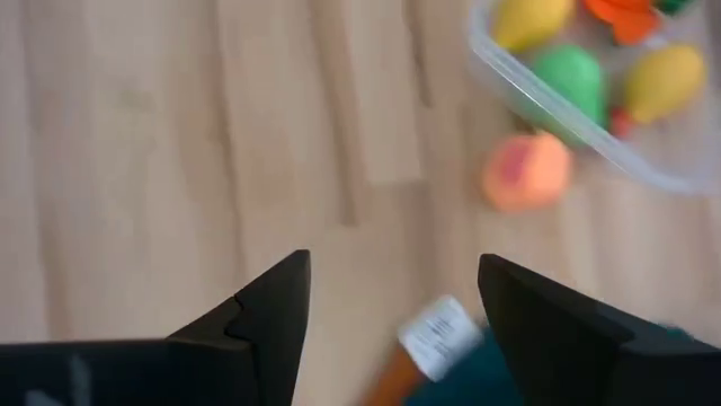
**whats the distance gripper tips -> the container at pixel [667, 157]
A: 282 mm
B: 568 mm**
A

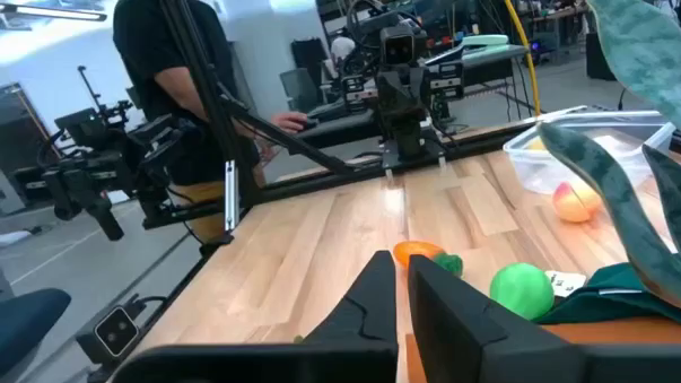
**whats the distance gripper tips -> the peach at pixel [576, 198]
A: 1724 mm
B: 805 mm
C: 176 mm
D: 376 mm**
D

